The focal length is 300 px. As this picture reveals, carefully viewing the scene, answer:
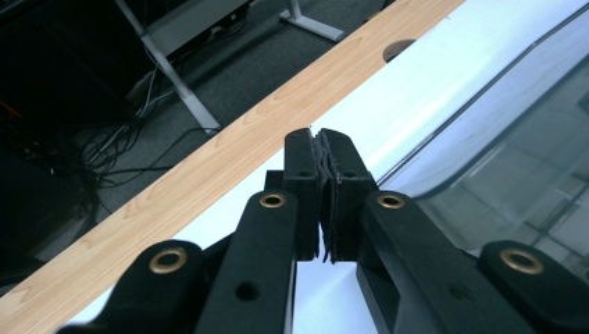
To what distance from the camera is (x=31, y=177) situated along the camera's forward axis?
3.470 feet

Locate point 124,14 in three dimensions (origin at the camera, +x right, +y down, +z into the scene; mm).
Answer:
(-678, -607, 1192)

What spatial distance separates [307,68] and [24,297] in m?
0.38

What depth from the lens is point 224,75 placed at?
1610mm

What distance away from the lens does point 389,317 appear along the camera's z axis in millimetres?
69

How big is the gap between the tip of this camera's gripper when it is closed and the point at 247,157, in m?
0.21

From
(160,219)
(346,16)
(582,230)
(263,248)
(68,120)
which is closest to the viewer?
(263,248)

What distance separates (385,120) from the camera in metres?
0.27

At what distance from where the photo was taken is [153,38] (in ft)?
4.31

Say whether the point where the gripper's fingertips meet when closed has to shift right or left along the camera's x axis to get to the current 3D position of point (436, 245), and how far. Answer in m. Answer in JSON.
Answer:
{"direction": "right", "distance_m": 0.020}

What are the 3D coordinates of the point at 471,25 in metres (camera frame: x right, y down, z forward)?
(0.183, -0.146, 0.309)

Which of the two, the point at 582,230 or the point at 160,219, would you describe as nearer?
the point at 582,230

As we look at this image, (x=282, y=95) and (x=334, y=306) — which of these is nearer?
(x=334, y=306)

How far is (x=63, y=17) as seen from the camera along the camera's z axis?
1.33 metres

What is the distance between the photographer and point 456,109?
253 millimetres

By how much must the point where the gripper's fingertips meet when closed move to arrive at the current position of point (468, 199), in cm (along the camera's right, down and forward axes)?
(11.0, 2.0, 9.5)

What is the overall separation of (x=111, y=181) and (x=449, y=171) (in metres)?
1.48

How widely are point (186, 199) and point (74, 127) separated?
1584mm

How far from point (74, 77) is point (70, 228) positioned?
2.017ft

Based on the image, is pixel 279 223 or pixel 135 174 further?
pixel 135 174

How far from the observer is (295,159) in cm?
9.6

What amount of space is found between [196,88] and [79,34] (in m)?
0.57

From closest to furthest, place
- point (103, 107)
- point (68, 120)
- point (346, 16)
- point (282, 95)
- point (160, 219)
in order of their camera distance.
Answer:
point (160, 219) < point (282, 95) < point (103, 107) < point (68, 120) < point (346, 16)

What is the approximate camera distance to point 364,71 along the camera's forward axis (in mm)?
345

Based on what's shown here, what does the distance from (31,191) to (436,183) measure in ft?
4.43

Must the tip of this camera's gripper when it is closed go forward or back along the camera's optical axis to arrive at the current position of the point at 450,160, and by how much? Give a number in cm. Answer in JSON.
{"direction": "forward", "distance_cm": 11.5}

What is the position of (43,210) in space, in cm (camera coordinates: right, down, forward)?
(-94.2, 16.4, 112.4)
